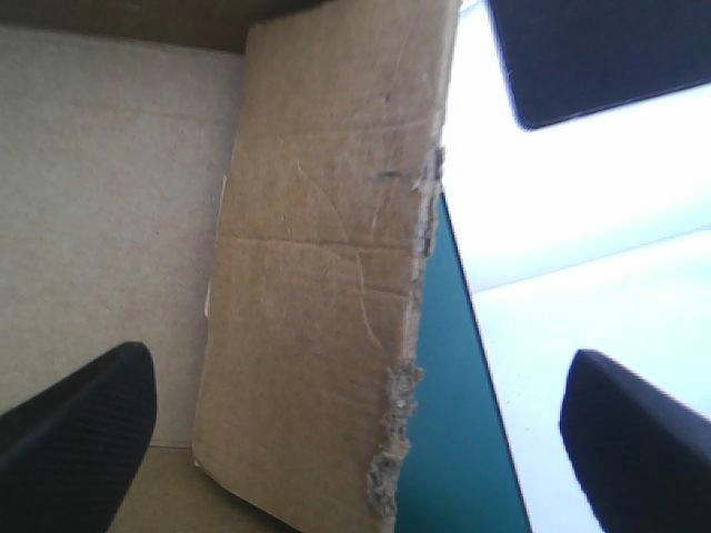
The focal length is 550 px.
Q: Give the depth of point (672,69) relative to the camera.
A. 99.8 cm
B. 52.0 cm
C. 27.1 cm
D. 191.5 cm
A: C.
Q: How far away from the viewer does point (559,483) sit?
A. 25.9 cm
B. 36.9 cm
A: A.
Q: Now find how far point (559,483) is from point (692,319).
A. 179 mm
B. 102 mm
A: B.
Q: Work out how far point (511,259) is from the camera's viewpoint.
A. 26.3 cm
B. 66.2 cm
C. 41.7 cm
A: A.
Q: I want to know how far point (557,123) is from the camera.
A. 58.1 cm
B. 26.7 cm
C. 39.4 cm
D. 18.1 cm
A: B.
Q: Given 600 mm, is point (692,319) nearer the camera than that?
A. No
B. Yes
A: B.
